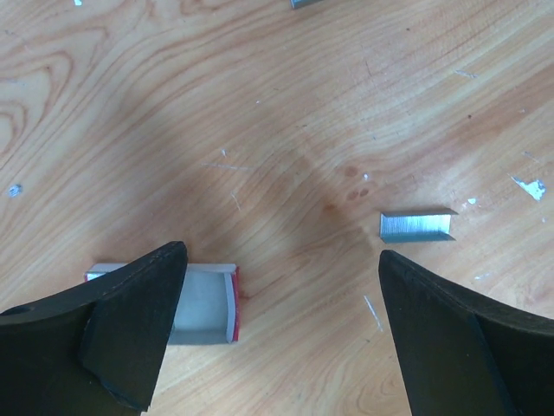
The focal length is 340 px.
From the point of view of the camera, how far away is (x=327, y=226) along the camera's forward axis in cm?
15.6

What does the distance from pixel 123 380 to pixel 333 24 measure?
143mm

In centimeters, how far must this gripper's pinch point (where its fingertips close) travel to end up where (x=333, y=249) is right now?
2.7

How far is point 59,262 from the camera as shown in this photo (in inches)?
6.22

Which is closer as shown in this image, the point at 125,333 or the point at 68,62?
the point at 125,333

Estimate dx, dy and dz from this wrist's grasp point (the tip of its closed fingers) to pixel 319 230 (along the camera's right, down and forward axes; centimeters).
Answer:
(1.8, -0.9, 0.8)

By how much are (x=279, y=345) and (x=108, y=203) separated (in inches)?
4.24

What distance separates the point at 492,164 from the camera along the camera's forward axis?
15.0 cm

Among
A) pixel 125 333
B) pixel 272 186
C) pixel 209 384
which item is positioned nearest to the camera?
pixel 125 333

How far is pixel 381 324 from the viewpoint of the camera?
0.171 meters

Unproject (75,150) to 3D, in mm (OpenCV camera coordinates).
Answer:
(-89, -26, 144)

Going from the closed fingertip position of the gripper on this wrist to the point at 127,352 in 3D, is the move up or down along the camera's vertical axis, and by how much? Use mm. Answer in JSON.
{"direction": "down", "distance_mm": 22}

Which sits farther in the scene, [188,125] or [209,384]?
[209,384]

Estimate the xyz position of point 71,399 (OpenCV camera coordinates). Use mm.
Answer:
(-47, 42, 74)

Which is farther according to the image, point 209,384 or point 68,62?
point 209,384

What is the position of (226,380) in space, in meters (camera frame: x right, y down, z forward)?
(-0.030, 0.090, 0.179)

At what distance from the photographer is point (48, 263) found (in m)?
0.158

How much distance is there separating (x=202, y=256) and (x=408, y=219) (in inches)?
3.81

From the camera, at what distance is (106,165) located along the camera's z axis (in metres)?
0.146

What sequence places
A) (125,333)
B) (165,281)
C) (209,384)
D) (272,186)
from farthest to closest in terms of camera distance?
(209,384) > (272,186) > (165,281) > (125,333)

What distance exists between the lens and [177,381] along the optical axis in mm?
178

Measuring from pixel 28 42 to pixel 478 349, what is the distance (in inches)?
7.17

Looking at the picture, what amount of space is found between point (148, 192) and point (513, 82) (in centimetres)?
16.4

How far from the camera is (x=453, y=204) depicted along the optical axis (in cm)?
15.5

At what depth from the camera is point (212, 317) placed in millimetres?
167

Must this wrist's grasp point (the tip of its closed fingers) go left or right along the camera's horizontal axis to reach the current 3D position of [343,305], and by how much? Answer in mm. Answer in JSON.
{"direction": "right", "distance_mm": 31}

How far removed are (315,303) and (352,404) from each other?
2.64 inches
